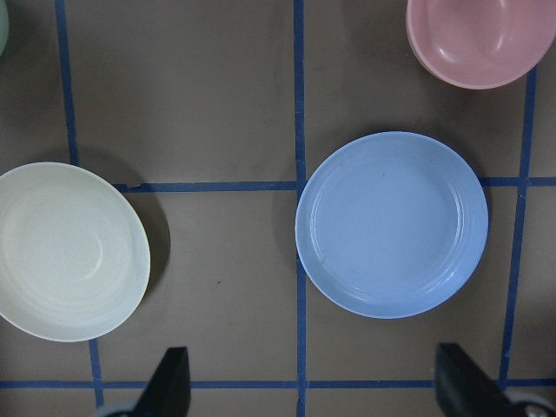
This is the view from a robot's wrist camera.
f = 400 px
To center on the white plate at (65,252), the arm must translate left.
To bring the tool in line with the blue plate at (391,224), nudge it right.
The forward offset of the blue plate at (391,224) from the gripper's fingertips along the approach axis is 28.7 centimeters.
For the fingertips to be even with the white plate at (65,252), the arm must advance 29.4 centimeters.
